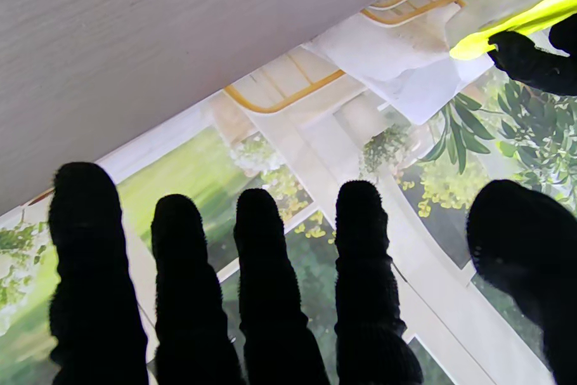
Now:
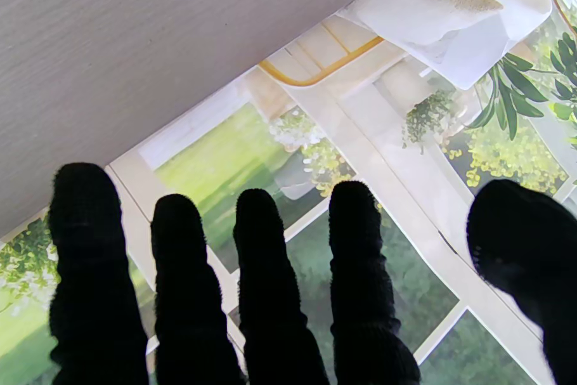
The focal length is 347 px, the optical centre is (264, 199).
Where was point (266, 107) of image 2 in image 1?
[228, 131]
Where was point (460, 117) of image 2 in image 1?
[414, 150]
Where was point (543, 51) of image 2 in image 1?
[491, 93]
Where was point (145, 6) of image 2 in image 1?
[101, 31]
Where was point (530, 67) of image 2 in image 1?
[479, 107]
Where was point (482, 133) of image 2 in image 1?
[433, 166]
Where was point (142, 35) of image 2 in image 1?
[98, 58]
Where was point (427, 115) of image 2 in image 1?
[383, 147]
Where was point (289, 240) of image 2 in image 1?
hidden
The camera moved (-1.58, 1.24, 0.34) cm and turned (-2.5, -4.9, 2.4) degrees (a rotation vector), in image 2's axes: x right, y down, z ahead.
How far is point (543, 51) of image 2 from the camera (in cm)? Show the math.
In image 1: (491, 93)
Lens distortion: small
Without the rotation = (491, 93) rotated by (2.5, 4.9, -2.4) degrees = (535, 58)
Disparity in x = 535 - 543 = -8 px, too small to triangulate
Depth ≈ 62.1 cm
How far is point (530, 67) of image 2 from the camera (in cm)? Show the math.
In image 1: (479, 107)
Lens distortion: small
Without the rotation = (479, 107) rotated by (2.5, 4.9, -2.4) degrees = (521, 74)
Disparity in x = 521 - 530 = -9 px, too small to triangulate
Depth ≈ 60.2 cm
